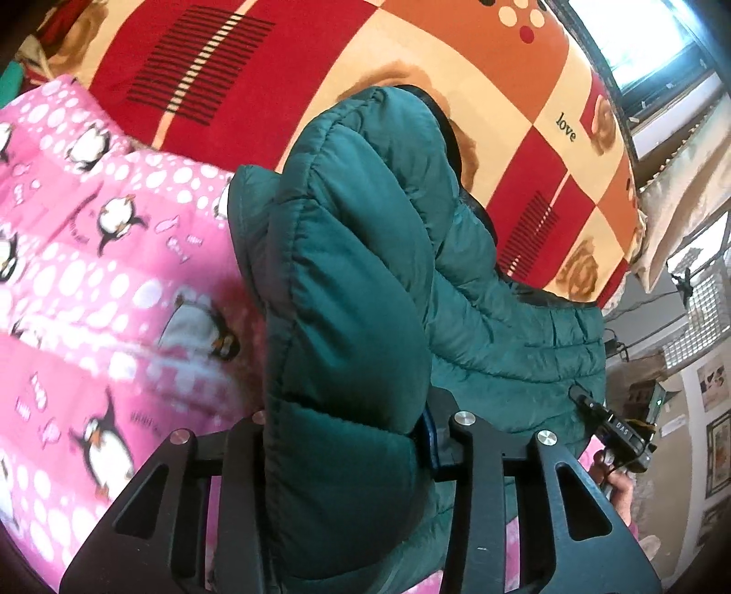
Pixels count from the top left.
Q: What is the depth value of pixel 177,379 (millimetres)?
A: roughly 132 mm
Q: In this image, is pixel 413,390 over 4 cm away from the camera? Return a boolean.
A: true
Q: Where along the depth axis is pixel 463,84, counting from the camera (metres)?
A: roughly 0.247 m
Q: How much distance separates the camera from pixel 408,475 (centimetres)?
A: roughly 7.2 cm
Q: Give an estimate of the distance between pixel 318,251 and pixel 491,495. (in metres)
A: roughly 0.079 m
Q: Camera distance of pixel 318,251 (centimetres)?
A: roughly 7.9 cm
